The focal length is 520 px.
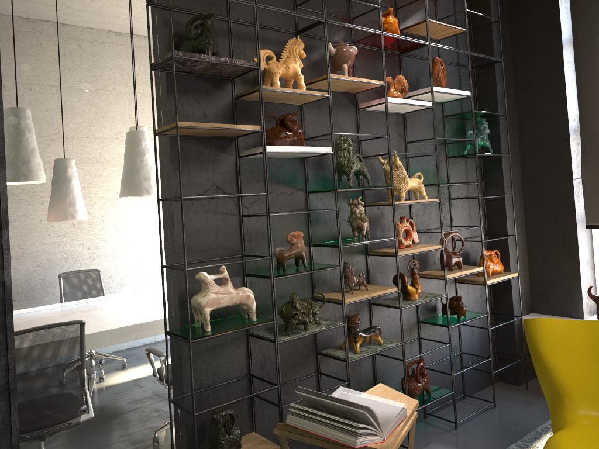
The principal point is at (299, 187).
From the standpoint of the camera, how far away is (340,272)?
303cm

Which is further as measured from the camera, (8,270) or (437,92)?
(437,92)

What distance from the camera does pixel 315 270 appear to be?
292 centimetres

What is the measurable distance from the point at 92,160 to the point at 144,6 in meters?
0.87

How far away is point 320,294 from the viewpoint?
3.26m

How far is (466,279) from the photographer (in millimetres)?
4115

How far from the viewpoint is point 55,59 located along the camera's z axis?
95.8 inches

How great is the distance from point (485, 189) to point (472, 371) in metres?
1.53

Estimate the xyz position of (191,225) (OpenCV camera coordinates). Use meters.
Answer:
(-0.57, 0.20, 2.75)

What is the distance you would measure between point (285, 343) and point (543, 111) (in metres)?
2.98

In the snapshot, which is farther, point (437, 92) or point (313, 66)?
point (437, 92)

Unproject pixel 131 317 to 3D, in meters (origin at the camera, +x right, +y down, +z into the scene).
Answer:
(-0.84, 0.65, 2.58)

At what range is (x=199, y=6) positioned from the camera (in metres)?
2.86

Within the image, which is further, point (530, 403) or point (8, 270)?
point (530, 403)

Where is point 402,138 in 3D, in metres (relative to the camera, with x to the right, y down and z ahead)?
(0.77, -0.36, 3.87)

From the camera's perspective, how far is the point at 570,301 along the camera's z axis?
14.0 ft

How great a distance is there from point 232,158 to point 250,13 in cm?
88

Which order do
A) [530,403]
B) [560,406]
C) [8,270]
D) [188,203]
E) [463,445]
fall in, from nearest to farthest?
1. [8,270]
2. [188,203]
3. [560,406]
4. [463,445]
5. [530,403]

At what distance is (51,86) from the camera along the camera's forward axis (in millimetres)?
2413

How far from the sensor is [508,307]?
4395mm

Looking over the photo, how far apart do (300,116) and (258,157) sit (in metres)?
0.44

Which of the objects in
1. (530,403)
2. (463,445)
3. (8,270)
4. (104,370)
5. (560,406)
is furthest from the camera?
(530,403)

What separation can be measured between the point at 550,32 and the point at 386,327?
9.22 feet
